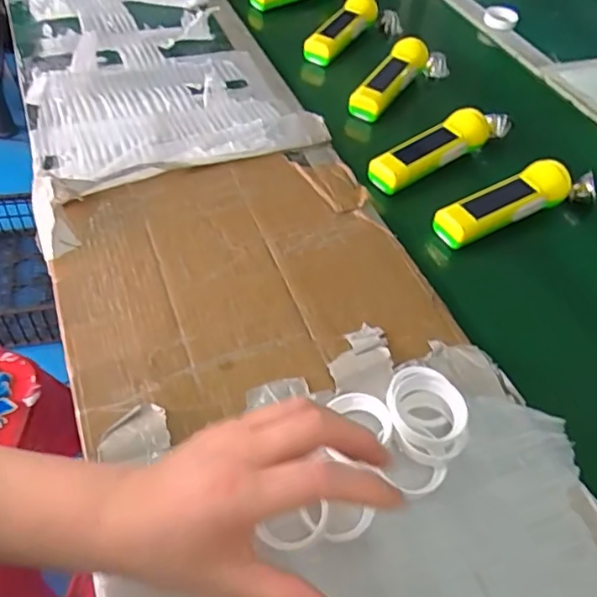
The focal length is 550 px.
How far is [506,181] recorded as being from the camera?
58.7cm

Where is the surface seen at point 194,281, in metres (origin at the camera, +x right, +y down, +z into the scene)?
(-0.096, -0.016, 0.509)

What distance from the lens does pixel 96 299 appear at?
0.485 m

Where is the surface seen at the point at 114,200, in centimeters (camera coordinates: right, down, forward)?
(-18.8, -10.0, 55.8)

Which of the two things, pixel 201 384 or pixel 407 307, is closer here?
pixel 201 384

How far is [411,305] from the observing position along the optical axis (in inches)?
20.26

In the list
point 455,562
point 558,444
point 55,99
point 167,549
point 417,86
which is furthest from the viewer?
point 417,86

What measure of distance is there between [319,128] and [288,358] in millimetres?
304

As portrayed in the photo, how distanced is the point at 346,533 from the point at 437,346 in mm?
183

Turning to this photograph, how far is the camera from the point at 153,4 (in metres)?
0.785

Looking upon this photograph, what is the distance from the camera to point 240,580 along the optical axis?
0.270 metres

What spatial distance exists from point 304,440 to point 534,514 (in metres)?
0.218

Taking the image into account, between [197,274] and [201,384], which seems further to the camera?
[197,274]

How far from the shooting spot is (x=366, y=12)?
75.0 centimetres

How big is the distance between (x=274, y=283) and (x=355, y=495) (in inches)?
10.74

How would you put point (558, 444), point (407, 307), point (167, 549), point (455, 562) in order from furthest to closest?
point (407, 307) → point (558, 444) → point (455, 562) → point (167, 549)

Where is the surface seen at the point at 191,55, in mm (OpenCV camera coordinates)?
(-143, -324, 727)

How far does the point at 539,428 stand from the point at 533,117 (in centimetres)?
44.2

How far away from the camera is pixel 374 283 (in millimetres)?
530

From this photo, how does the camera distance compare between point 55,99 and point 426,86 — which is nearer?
point 55,99

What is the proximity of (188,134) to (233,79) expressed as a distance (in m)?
0.150

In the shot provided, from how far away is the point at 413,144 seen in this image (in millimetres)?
621

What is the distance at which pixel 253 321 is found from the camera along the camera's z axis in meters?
0.489
